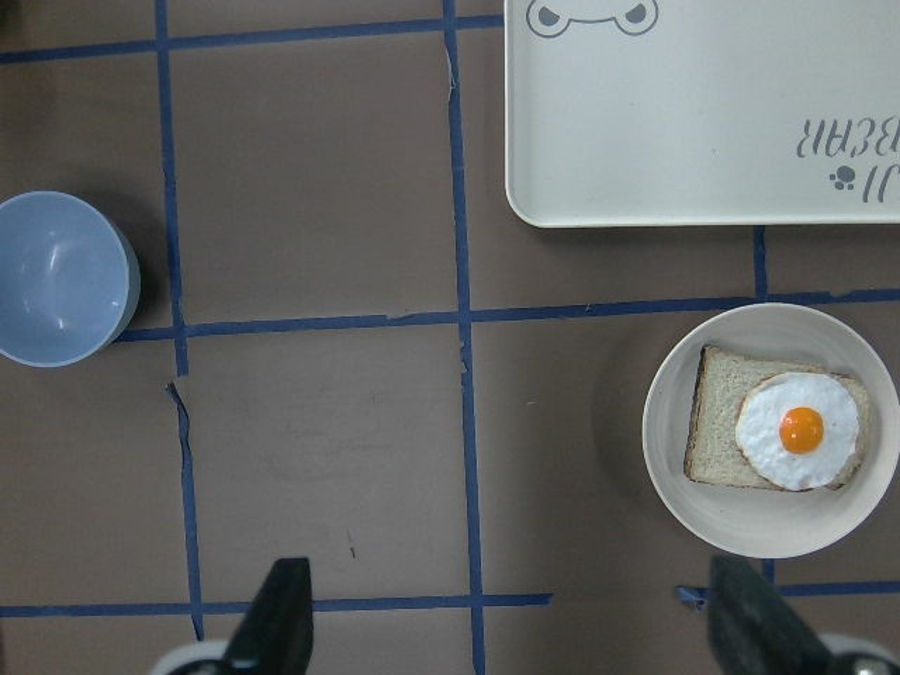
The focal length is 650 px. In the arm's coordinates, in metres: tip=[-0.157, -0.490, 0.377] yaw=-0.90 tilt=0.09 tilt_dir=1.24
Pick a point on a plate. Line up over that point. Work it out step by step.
Plate: at (757, 523)
Where the gripper would land: (491, 395)
Gap right in the picture ≈ 0.213 m
Gap up in the picture ≈ -0.103 m
Picture right, in the arm's axes = (cos(yaw), sin(yaw)) = (cos(-0.90), sin(-0.90)) = (0.622, -0.783)
Picture up, in the arm's axes = (-sin(yaw), cos(yaw)) = (0.783, 0.622)
Move = gap right * picture right + gap up * picture up = 0.213 * (0.622, -0.783) + (-0.103) * (0.783, 0.622) = (0.052, -0.231) m
New position = tip + move = (-0.157, -0.490) + (0.052, -0.231) = (-0.105, -0.721) m
Length of the move = sqrt(0.052^2 + (-0.231)^2) = 0.237 m
Lined up to begin with (within 0.02 m)? 0.237 >= 0.02, so no
